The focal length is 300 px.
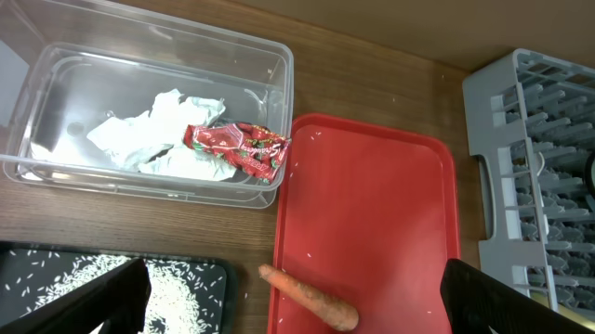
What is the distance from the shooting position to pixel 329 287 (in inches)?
16.46

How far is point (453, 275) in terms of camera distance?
0.292 ft

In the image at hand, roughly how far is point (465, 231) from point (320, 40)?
40.7cm

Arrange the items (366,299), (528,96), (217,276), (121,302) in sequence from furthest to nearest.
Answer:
(528,96)
(366,299)
(217,276)
(121,302)

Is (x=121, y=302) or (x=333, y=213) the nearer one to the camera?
(x=121, y=302)

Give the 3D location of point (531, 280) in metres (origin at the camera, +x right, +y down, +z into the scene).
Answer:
(0.337, 0.163, 0.430)

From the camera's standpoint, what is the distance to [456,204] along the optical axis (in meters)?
0.49

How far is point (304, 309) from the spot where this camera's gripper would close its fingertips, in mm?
342

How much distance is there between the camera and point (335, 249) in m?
0.43

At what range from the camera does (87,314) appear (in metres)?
0.07

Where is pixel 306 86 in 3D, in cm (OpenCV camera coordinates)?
(1.4, -13.1, 48.6)

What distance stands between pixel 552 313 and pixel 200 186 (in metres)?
0.36

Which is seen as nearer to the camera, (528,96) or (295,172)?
(295,172)

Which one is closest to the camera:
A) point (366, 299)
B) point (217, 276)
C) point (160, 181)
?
point (160, 181)

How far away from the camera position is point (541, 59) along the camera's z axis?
0.51 m

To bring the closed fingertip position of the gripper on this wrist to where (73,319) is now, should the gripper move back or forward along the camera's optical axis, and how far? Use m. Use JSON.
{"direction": "back", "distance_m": 0.031}

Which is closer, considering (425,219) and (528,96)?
(425,219)

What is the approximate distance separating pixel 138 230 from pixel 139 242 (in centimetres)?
1.5

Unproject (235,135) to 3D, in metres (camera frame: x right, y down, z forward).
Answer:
(-0.073, -0.038, 0.355)

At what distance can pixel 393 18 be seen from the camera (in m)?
0.48

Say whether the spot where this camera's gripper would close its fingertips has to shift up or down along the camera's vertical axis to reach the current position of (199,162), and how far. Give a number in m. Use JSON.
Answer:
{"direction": "up", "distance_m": 0.040}

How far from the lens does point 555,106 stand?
1.855ft

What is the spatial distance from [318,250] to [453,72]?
43.7cm

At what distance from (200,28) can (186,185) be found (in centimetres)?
19.1

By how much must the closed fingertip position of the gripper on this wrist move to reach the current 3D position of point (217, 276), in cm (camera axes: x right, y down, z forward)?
(-10.1, 10.3, 28.5)

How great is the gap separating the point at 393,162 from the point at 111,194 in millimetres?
410

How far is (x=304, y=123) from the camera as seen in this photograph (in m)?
0.46
